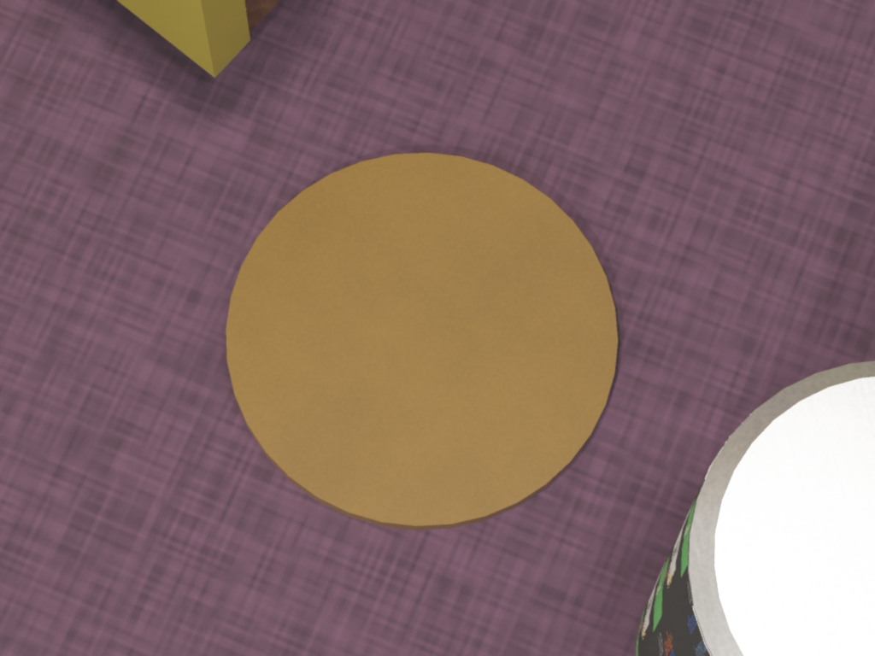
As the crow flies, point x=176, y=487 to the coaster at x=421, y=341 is 6 centimetres.
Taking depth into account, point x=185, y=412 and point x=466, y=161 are 8 centimetres apart.
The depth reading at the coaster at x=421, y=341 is 54 centimetres.
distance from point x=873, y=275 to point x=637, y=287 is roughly 5 centimetres
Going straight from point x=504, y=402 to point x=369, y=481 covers 3 centimetres.
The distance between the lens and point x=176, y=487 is 53 centimetres.
